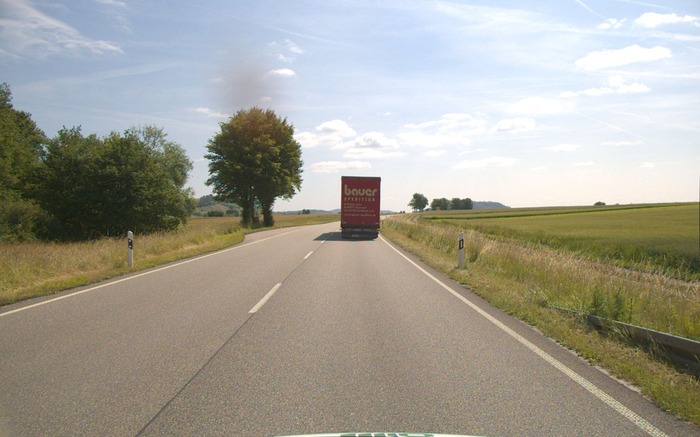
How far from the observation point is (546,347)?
280 inches

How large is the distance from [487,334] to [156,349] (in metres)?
4.18

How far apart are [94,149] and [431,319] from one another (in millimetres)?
59926

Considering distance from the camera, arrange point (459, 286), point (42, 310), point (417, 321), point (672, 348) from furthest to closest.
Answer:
point (459, 286)
point (42, 310)
point (417, 321)
point (672, 348)

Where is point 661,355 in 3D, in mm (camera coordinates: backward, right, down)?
(-6198, 3220, 1411)

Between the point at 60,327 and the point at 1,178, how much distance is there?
192 feet

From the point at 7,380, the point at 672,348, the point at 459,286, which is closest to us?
the point at 7,380

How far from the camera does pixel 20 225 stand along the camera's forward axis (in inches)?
2156

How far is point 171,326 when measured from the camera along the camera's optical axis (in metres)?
8.12

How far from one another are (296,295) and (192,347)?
4.65 m

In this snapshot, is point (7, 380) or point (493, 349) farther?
point (493, 349)

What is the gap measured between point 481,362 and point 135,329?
4.62 metres

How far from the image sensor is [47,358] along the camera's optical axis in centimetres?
642

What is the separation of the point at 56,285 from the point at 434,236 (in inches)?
938

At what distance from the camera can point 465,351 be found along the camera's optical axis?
6.84m

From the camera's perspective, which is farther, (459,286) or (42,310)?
(459,286)

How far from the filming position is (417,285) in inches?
533

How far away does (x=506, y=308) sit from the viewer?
33.4 feet

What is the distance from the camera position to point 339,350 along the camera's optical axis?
267 inches

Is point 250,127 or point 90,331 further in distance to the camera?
point 250,127

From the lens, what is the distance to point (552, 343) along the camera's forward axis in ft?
23.8

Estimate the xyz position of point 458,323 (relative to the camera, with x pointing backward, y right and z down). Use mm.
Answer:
(-8677, 1515, 1520)

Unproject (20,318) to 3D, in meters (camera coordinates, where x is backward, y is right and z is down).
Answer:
(-8.88, -5.06, 1.49)
